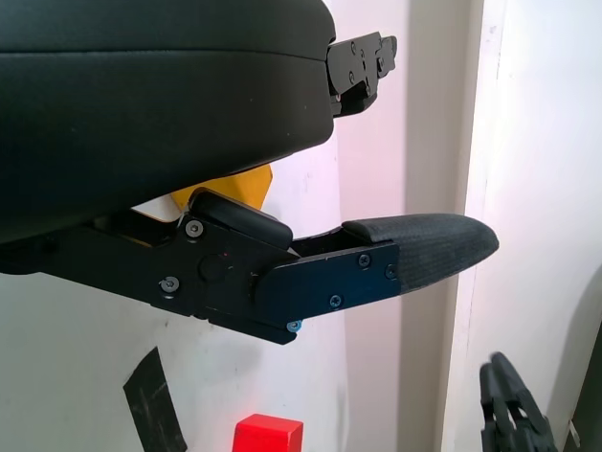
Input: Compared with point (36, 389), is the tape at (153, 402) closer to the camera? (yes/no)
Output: No
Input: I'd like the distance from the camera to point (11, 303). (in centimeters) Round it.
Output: Roughly 13 centimeters from the viewpoint.
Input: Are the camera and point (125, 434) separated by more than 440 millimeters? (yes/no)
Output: No
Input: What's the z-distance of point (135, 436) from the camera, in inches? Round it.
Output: Somewhere near 7 inches.
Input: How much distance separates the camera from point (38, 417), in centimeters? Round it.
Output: I'd say 14 centimeters.
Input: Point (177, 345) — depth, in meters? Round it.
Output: Roughly 0.21 meters from the viewpoint.
